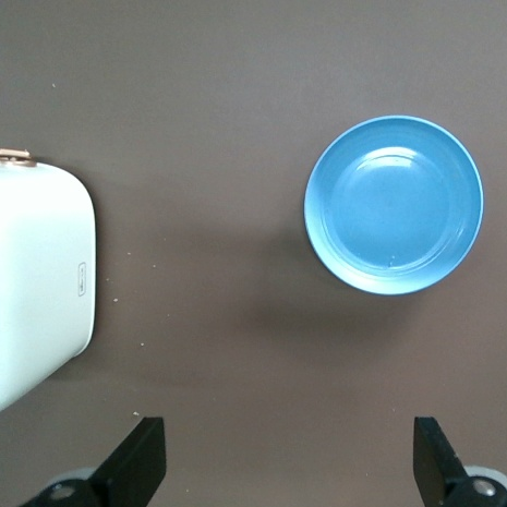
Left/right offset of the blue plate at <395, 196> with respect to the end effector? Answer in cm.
right: 9.8 centimetres

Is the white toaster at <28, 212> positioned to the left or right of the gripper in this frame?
left

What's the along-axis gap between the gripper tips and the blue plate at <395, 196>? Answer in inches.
about 12.9 inches

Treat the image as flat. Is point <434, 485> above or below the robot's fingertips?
below

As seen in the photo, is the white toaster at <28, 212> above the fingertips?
yes

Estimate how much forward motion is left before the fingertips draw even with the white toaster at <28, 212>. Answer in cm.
about 21.7 centimetres

